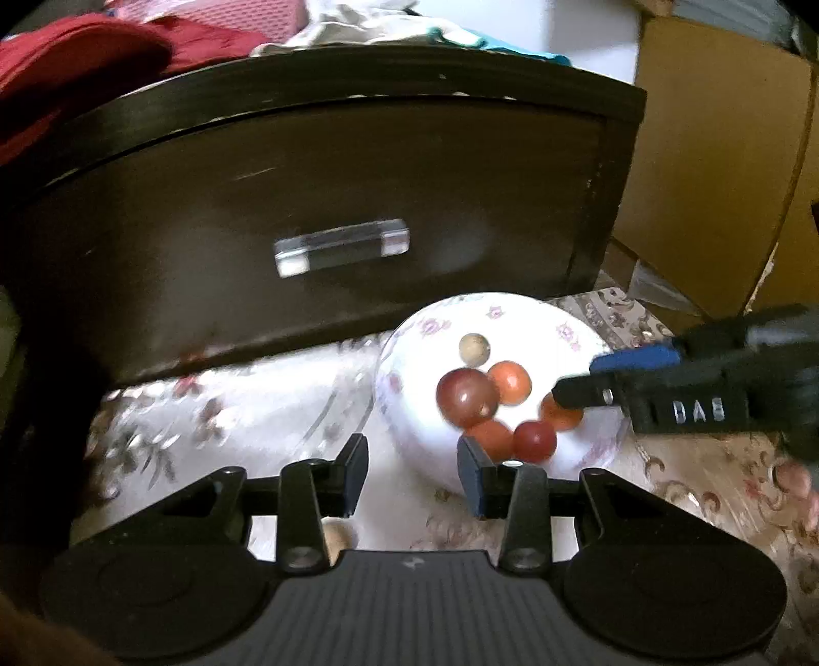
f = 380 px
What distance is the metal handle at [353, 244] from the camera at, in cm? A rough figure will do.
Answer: About 24 cm.
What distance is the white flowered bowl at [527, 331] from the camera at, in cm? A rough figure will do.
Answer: About 30 cm.
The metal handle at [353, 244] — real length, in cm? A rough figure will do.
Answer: About 9 cm.
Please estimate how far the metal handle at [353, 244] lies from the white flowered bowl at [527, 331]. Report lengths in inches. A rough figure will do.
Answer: About 6 in.
